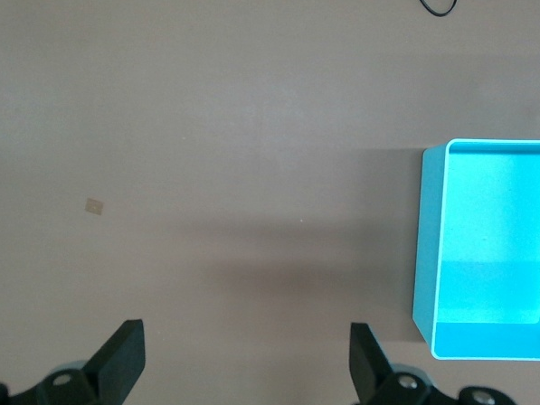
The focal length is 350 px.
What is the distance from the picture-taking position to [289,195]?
23.00 inches

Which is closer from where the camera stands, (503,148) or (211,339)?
(503,148)

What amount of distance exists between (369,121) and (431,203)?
0.162m

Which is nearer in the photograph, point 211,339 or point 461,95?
point 461,95

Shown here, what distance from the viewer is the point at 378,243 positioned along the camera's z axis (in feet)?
1.936

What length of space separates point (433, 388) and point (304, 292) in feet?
1.668

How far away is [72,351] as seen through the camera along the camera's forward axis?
627 millimetres

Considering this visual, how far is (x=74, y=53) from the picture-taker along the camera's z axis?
56.5 centimetres

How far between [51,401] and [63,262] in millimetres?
593

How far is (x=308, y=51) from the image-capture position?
55.5 cm

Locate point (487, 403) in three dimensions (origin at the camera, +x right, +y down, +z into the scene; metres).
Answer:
(0.058, 0.054, 0.092)

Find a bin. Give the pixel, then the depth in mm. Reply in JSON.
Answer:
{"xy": [490, 246], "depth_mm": 584}

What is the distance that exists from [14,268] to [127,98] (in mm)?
362

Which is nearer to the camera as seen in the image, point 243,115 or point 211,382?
point 243,115

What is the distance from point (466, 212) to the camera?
1.898 ft

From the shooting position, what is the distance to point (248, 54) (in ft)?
1.832

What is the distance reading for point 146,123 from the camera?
0.576 m

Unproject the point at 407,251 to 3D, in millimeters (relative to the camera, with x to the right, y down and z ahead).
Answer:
(233, 84, 590)
